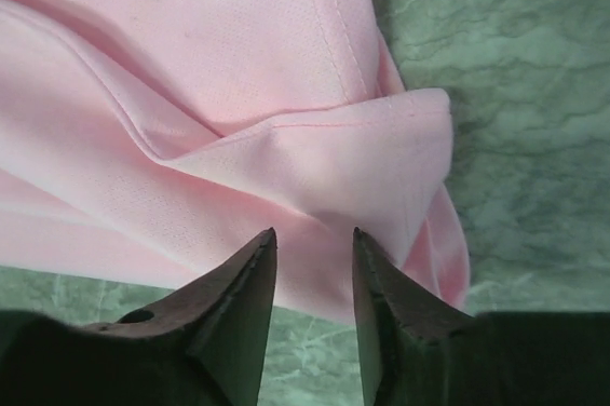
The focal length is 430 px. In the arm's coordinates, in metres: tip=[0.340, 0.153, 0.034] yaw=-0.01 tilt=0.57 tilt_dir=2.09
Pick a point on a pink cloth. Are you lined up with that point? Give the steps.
Pink cloth: pixel (188, 93)
Where the gripper would land: (321, 230)
Offset right in the picture ≈ -0.053 m
Offset up in the picture ≈ 0.047 m
Picture right, in the arm's axes = (cos(yaw), sin(yaw)) = (cos(-0.01), sin(-0.01)) = (1.000, -0.010)
Picture up, in the arm's axes = (-sin(yaw), cos(yaw)) = (0.010, 1.000)
Move = offset right · picture right + offset up · picture up = -0.053 · (1.000, -0.010) + 0.047 · (0.010, 1.000) = (-0.053, 0.048) m
Goal = tip + move = (0.340, 0.153) + (-0.053, 0.048) = (0.287, 0.201) m
Length of the move = √((-0.053)² + 0.048²) = 0.072 m
Lined up (within 0.02 m)? 0.072 ≥ 0.02, so no
